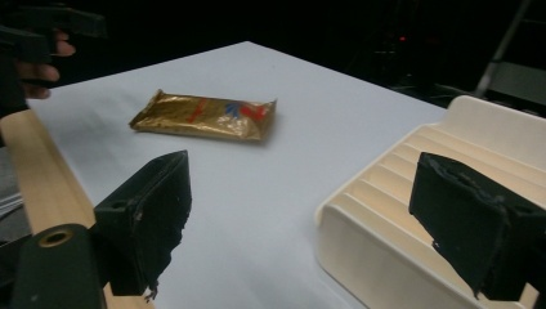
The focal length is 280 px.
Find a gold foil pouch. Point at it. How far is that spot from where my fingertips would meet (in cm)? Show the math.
Where the fingertips would meet: at (294, 170), depth ≈ 11.2 cm
Gold foil pouch: at (183, 115), depth ≈ 39.3 cm
Ahead = object depth - fingertip depth = 39.3 - 11.2 = 28.1 cm
Right of the fingertips ≈ -13.4 cm
Down from the fingertips ≈ -6.1 cm
Total distance = sqrt(ahead^2 + right^2 + down^2) = sqrt(28.1^2 + (-13.4)^2 + (-6.1)^2) = 31.7 cm
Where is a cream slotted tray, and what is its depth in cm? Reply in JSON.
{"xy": [377, 255], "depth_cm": 16.6}
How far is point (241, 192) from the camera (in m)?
0.307
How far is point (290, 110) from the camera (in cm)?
45.7
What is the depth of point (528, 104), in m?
1.595
